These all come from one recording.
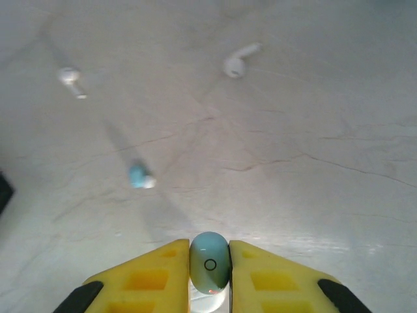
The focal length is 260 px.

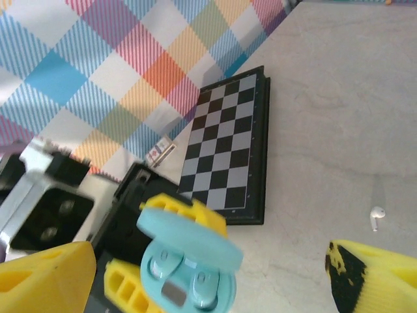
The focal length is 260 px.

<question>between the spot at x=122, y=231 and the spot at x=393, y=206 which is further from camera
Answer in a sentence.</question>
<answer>Between the spot at x=122, y=231 and the spot at x=393, y=206, the object deeper in the scene is the spot at x=393, y=206.</answer>
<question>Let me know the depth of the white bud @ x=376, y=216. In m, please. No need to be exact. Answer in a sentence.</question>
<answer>The white bud @ x=376, y=216 sits 0.35 m from the camera.</answer>
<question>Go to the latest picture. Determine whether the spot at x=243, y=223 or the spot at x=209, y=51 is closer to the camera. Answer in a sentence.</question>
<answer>From the camera's viewpoint, the closer of the spot at x=243, y=223 and the spot at x=209, y=51 is the spot at x=243, y=223.</answer>
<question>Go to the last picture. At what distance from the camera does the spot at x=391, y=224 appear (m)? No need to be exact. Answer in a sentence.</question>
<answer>Along the camera's viewing axis, the spot at x=391, y=224 is 0.34 m out.</answer>
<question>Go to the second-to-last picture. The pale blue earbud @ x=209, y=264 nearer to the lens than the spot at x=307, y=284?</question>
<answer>No</answer>
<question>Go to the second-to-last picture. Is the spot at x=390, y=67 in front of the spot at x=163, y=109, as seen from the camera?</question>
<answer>Yes</answer>
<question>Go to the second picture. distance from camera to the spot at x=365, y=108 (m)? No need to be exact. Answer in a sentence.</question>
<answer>The distance between the camera and the spot at x=365, y=108 comes out to 0.44 m.</answer>
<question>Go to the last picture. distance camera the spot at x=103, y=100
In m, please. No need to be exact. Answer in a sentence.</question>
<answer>The range from the camera to the spot at x=103, y=100 is 0.62 m.</answer>
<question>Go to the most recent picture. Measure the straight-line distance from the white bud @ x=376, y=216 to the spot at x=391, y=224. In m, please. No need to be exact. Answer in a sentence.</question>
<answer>Going straight from the white bud @ x=376, y=216 to the spot at x=391, y=224 covers 0.02 m.</answer>
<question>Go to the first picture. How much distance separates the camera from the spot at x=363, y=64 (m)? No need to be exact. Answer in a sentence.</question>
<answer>The spot at x=363, y=64 is at a depth of 0.18 m.</answer>
